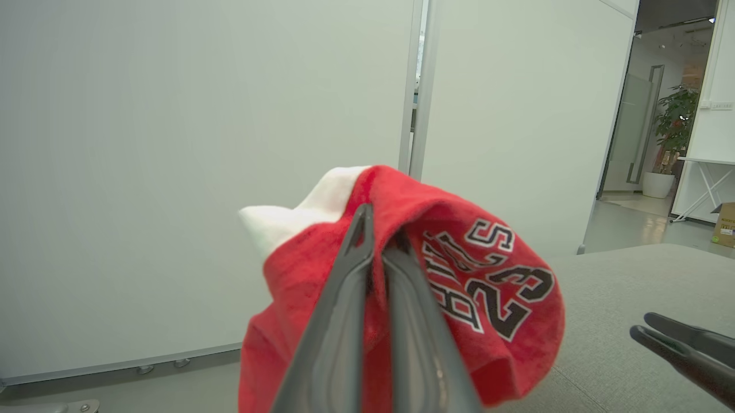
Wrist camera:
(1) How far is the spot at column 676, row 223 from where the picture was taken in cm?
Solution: Approximately 297.9 cm.
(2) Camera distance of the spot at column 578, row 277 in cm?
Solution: The spot at column 578, row 277 sits about 66.9 cm away.
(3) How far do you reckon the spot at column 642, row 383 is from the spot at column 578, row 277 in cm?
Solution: 32.7 cm or so.
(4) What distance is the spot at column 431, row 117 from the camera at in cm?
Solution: Its depth is about 85.2 cm.
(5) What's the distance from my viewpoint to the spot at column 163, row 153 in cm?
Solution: About 62.6 cm from the camera.
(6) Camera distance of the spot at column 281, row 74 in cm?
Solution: Around 67.0 cm.
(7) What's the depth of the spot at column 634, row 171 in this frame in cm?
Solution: Close to 368.1 cm.
